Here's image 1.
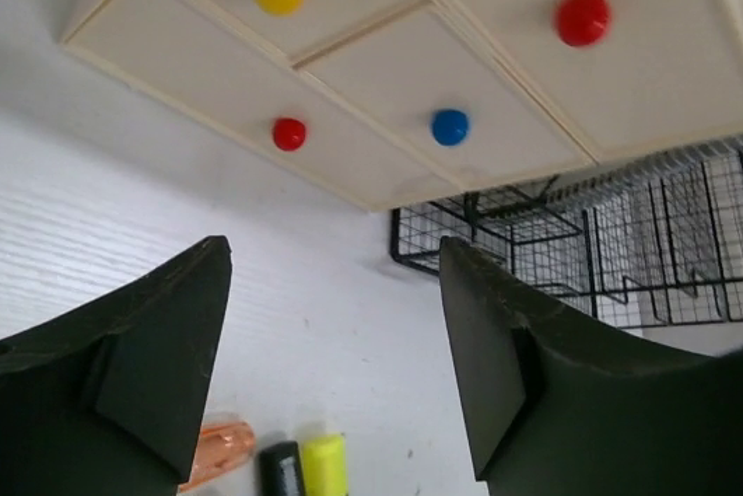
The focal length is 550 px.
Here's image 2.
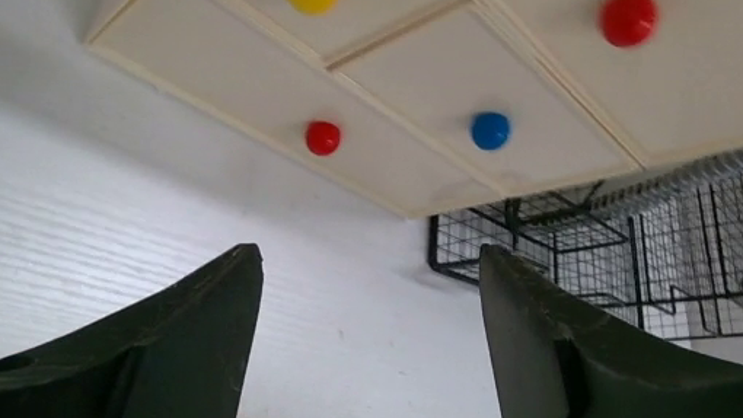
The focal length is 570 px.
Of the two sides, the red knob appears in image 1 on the right.
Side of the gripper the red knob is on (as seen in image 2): right
